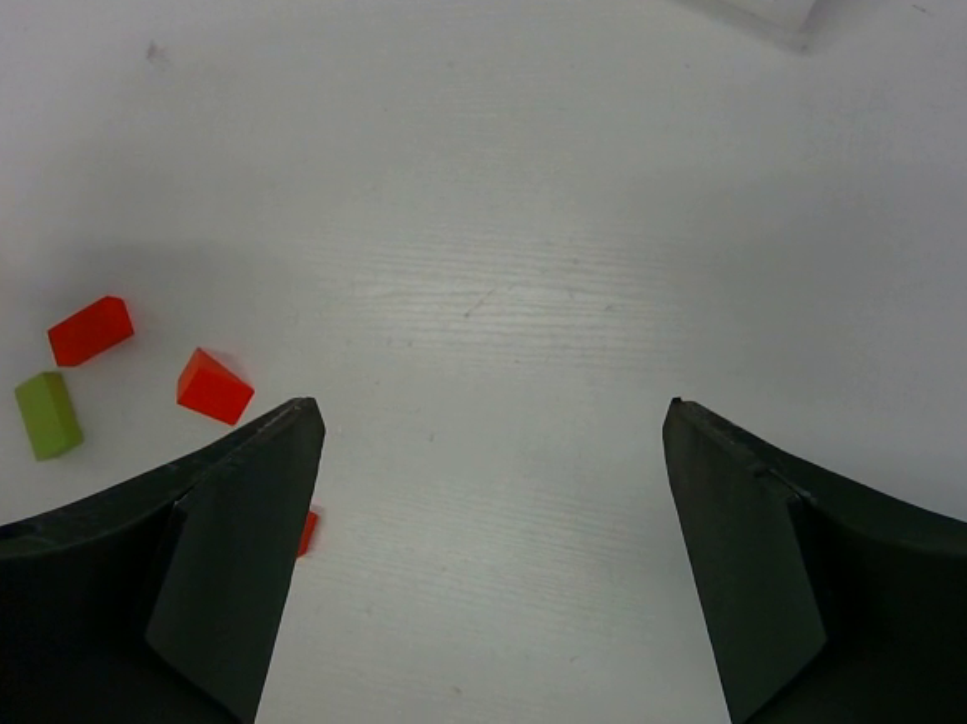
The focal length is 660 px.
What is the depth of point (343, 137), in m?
0.378
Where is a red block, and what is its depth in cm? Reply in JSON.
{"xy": [97, 328], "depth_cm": 39.5}
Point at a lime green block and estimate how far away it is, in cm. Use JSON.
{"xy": [45, 403], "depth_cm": 39.9}
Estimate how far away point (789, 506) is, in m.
0.084
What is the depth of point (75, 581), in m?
0.063
